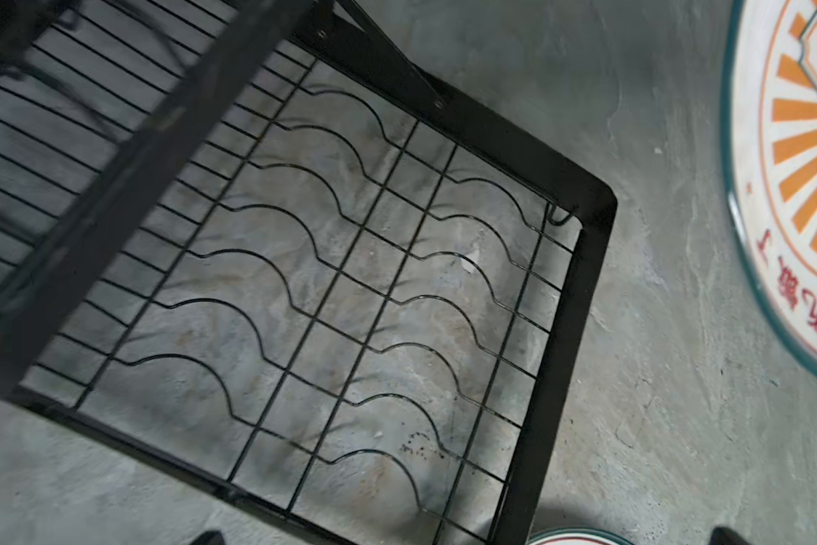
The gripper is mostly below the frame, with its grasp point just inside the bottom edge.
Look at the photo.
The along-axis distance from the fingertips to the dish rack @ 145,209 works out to 3.6 centimeters.
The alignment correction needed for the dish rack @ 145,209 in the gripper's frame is 6.9 centimeters left and 5.1 centimeters up.
